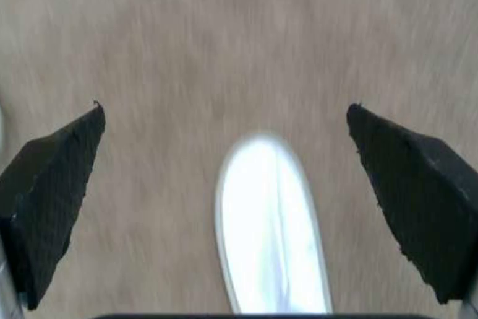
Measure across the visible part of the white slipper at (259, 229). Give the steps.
True size ≈ 11.7 cm
Opposite edges: (216, 237), (316, 219)
Size in pixels = √((316 - 216)² + (237 - 219)²) = 102 px
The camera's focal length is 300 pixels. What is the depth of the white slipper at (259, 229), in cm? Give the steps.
Depth = focal length · true size / size in pixels = 300 · 11.7 / 102 = 34.4 cm
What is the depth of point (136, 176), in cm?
37.1
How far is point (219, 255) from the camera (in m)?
0.339
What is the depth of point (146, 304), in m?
0.327
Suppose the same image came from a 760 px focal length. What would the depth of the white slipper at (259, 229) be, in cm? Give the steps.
Depth = focal length · true size / size in pixels = 760 · 11.7 / 102 = 87.2 cm
